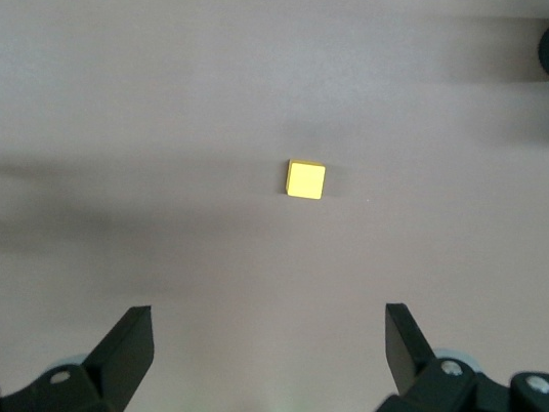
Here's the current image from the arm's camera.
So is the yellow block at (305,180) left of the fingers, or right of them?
Right
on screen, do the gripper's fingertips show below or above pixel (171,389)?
Above
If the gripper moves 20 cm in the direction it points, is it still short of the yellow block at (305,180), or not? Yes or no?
Yes
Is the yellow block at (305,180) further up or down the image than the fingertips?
Up
